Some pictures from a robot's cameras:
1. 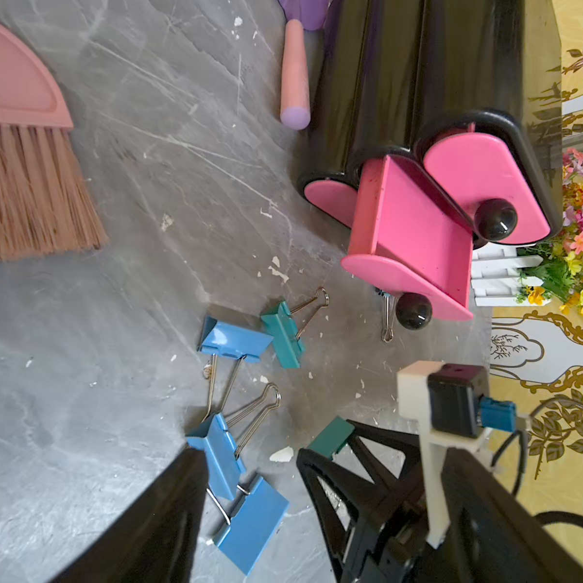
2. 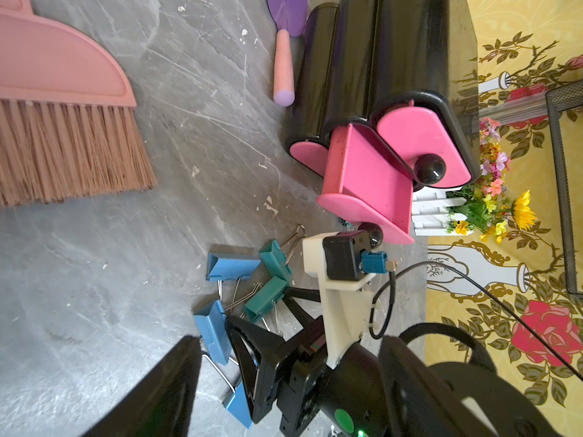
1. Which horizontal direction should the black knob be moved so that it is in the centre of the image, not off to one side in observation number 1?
left
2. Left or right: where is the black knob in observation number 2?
right
